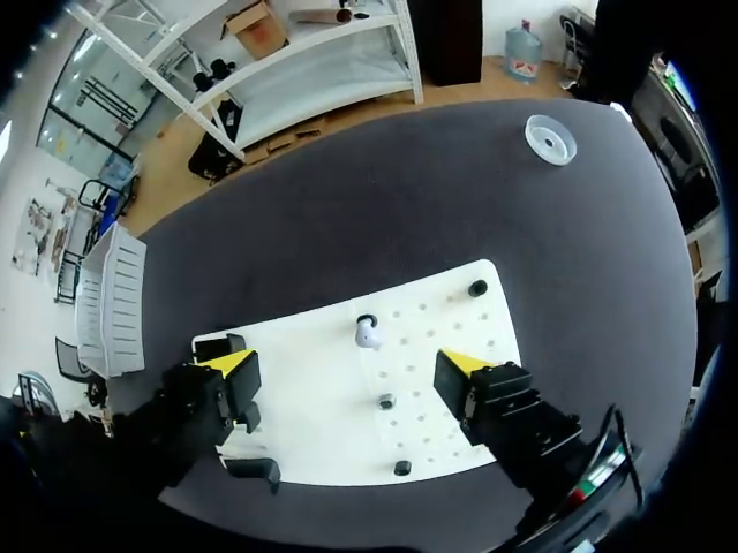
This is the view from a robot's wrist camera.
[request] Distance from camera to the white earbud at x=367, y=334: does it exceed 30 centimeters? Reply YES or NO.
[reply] NO.
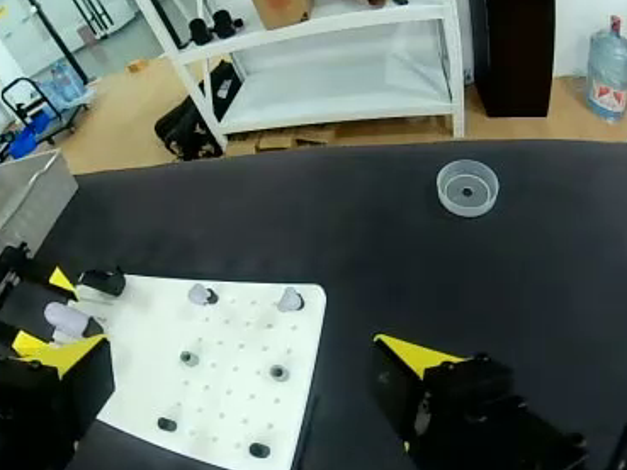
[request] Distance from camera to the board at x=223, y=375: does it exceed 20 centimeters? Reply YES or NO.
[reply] YES.
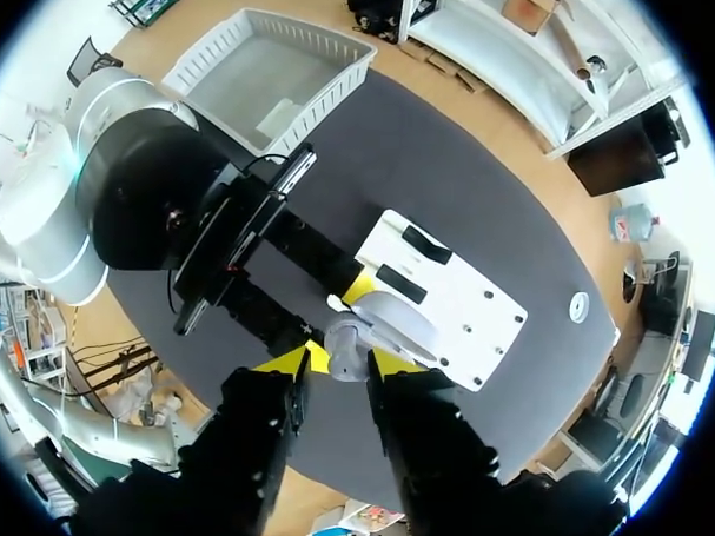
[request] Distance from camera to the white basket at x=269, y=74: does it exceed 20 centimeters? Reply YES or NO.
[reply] YES.
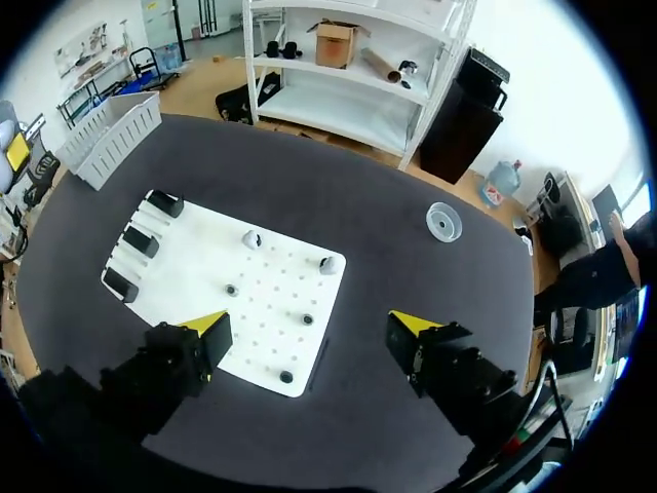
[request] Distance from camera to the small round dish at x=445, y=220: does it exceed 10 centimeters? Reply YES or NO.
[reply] YES.
